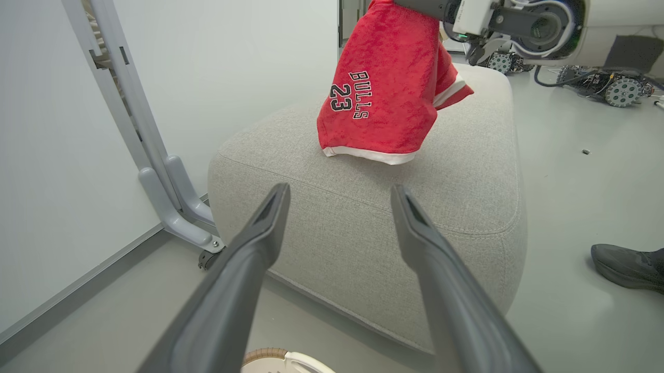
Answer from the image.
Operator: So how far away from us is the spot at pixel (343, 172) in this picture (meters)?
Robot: Approximately 0.381 meters.
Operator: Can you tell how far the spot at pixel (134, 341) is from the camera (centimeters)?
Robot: I'd estimate 48.9 centimeters.
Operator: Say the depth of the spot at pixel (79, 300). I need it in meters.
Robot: It's 0.555 meters away.
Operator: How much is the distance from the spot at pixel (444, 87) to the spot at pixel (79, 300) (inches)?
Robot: The distance is about 34.3 inches.
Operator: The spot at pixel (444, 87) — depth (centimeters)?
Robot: Looks like 32.8 centimeters.
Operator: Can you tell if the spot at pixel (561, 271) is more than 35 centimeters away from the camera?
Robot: yes
